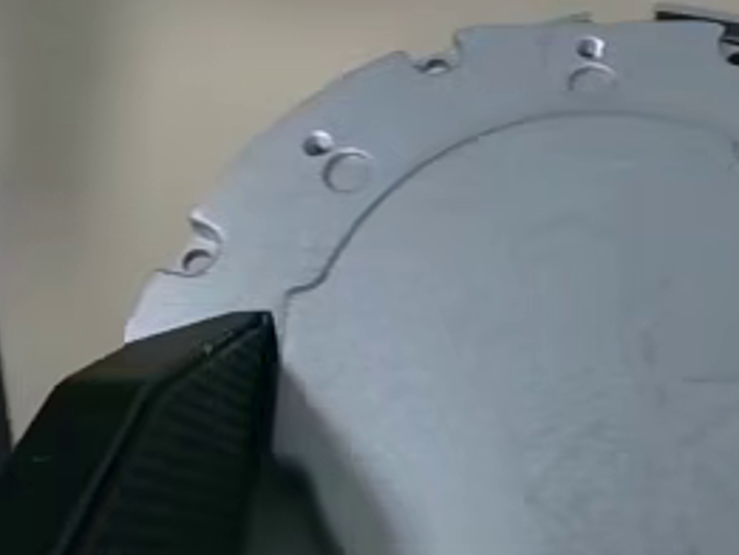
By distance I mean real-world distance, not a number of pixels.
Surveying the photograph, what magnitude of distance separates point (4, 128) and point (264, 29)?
0.128 ft

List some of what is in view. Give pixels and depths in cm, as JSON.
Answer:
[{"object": "lid", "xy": [635, 400], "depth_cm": 9.0}]

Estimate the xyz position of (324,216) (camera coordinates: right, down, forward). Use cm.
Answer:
(-0.4, -0.6, 10.6)

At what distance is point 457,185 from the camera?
4.03 inches

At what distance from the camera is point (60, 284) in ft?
0.502

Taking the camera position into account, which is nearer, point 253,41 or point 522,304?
point 522,304

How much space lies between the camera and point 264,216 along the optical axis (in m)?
0.108

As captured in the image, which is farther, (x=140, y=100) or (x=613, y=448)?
(x=140, y=100)

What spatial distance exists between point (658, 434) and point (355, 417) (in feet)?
0.082

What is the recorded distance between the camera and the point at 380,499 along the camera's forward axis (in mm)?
91

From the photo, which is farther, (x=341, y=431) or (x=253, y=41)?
(x=253, y=41)

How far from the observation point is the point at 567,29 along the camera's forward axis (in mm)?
112

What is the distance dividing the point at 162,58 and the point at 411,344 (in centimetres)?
8.3

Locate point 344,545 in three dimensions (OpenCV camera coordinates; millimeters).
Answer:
(-2, 21, 90)

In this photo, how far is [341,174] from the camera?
0.109 meters

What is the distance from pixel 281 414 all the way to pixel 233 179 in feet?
0.084

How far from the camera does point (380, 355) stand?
0.318ft

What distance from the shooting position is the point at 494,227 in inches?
3.93
